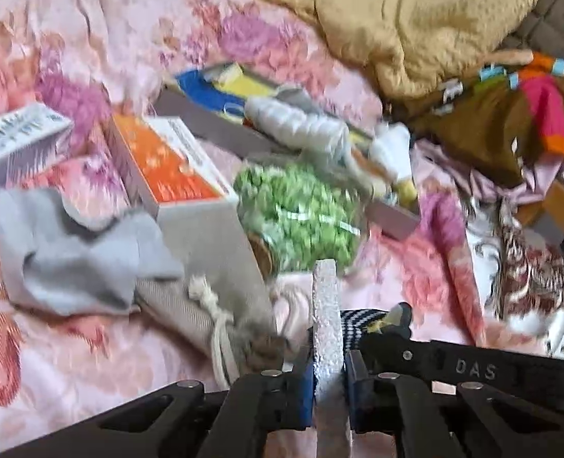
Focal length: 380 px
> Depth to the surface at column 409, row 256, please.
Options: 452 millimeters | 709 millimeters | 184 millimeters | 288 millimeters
452 millimeters
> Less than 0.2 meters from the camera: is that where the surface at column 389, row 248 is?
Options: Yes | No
No
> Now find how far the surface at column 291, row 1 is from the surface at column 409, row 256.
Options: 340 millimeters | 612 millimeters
612 millimeters
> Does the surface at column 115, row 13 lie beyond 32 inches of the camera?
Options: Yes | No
No
